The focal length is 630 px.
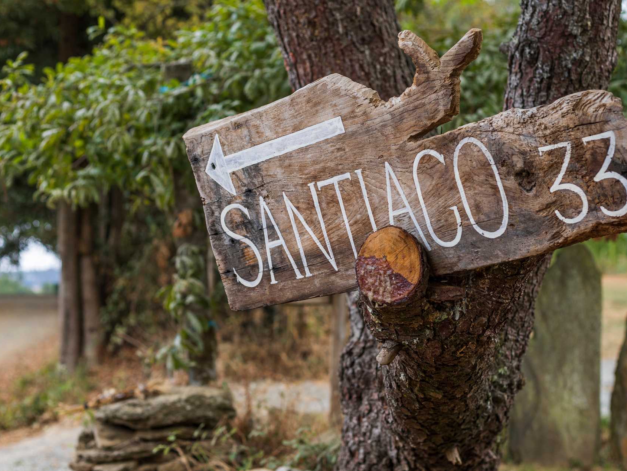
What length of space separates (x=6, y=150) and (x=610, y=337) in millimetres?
7777

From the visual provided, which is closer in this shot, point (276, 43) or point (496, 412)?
point (496, 412)

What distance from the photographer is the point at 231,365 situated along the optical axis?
5.95m

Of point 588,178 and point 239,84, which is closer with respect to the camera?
point 588,178

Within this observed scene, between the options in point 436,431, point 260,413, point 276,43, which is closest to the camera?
point 436,431

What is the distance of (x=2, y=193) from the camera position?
324 inches

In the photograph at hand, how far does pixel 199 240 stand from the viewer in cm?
415

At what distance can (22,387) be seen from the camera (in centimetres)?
705

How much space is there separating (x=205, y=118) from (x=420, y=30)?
5.10 ft

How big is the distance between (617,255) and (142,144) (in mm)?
9487

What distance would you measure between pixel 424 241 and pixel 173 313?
2638mm

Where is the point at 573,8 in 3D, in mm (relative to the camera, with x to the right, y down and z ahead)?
(840, -734, 2012)

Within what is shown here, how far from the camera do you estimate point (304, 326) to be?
6946 millimetres

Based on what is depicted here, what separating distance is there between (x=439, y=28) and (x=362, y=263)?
13.8 ft

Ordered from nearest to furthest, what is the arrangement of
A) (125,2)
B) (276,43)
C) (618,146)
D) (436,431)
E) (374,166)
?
(618,146), (374,166), (436,431), (276,43), (125,2)

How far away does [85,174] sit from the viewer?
3.62 m

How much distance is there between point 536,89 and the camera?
2.09m

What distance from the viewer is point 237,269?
171 cm

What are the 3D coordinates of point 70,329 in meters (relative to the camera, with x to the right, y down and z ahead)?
(-2.91, 1.13, 7.60)

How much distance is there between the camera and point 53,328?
1088 cm

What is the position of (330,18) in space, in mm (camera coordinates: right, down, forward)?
(67, -864, 2497)

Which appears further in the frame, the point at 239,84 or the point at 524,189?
the point at 239,84

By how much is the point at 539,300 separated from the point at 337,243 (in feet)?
11.2
